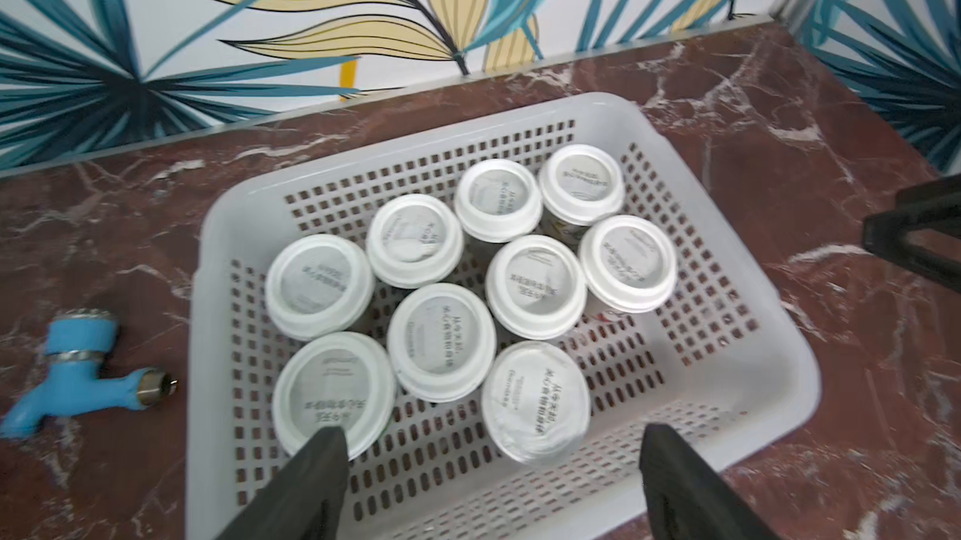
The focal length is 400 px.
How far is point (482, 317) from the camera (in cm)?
27.0
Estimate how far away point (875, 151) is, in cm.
48.5
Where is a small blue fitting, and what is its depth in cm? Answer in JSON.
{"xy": [71, 392], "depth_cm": 29.5}
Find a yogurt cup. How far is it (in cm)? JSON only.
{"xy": [443, 335], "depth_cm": 27.4}
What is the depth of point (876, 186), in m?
0.458
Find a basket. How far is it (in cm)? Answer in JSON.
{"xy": [706, 365], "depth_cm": 30.4}
